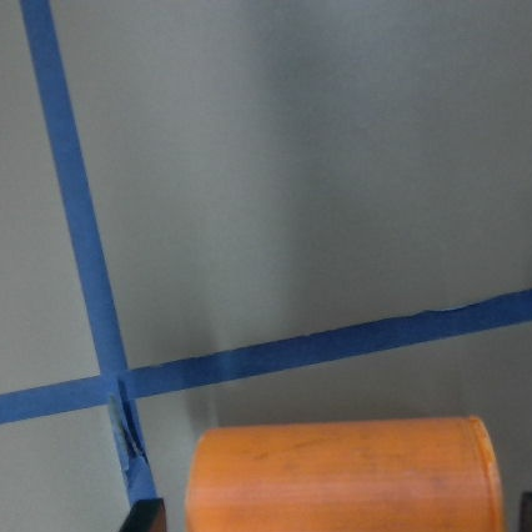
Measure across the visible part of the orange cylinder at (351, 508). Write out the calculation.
Physical span ≈ 8.1 cm
Opposite edges: (186, 515), (502, 502)
Span in pixels = √((502 − 186)² + (515 − 502)²) = 316 px
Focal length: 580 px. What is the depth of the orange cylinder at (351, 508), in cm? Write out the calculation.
Distance = focal length × physical span ÷ span in pixels = 580 × 8.1 ÷ 316 = 14.9 cm
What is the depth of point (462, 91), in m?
0.179
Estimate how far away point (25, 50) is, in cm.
19.1
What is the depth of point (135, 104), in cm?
18.9
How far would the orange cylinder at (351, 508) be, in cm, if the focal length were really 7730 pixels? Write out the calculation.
Distance = focal length × physical span ÷ span in pixels = 7730 × 8.1 ÷ 316 = 198.1 cm
